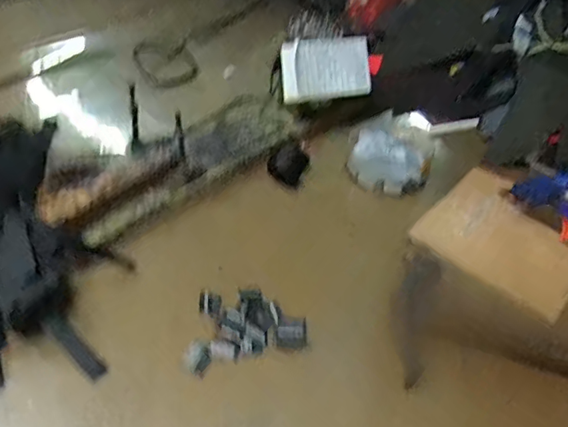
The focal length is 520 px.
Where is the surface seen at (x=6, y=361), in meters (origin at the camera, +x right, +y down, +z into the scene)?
(-0.213, 0.113, 0.402)

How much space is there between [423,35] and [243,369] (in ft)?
2.253

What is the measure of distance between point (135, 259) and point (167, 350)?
0.111 m

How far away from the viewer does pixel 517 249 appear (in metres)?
0.494

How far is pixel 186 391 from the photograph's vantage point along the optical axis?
39.5 centimetres

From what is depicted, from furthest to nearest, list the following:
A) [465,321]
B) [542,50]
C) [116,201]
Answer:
[542,50]
[116,201]
[465,321]

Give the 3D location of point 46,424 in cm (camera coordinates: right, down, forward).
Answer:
(-16.8, 14.9, 36.9)

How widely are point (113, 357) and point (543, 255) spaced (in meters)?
0.396

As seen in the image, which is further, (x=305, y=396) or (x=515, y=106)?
(x=515, y=106)

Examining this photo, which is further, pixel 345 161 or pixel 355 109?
pixel 355 109

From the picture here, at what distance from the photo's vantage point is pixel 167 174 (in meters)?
0.543

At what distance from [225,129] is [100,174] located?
177 mm

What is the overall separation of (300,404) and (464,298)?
0.174m

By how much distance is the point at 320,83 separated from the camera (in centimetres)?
62.2

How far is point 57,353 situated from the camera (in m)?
0.410

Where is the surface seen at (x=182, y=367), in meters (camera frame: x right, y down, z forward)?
(-0.079, 0.120, 0.409)

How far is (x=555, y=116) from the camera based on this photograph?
70.4 cm

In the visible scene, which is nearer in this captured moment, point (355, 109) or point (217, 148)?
point (217, 148)

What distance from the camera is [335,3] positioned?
987mm

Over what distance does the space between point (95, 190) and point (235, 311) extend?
0.185 m

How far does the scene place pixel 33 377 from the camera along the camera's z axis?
0.394 metres

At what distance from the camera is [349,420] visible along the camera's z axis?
1.311 feet

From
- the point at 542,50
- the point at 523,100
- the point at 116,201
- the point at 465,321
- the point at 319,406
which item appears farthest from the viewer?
the point at 523,100
